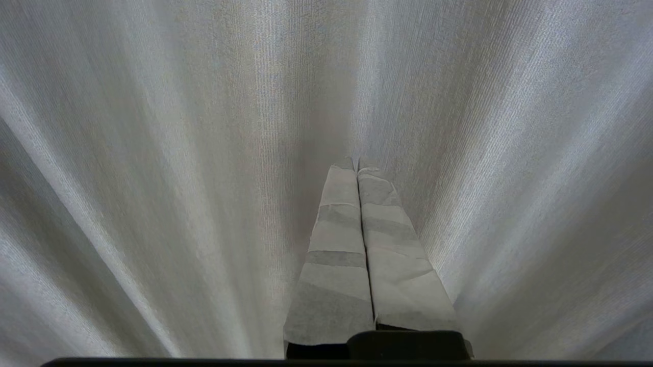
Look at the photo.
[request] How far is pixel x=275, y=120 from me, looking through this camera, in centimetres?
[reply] About 37.5 cm.
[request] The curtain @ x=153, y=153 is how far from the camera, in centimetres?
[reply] About 40.6 cm.
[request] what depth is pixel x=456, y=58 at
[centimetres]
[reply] About 33.5 cm.
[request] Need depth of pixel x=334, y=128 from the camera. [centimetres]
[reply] About 38.5 cm.
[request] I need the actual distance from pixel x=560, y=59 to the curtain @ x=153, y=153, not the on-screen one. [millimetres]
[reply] About 467 mm.
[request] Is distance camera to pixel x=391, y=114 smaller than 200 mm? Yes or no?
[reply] No.
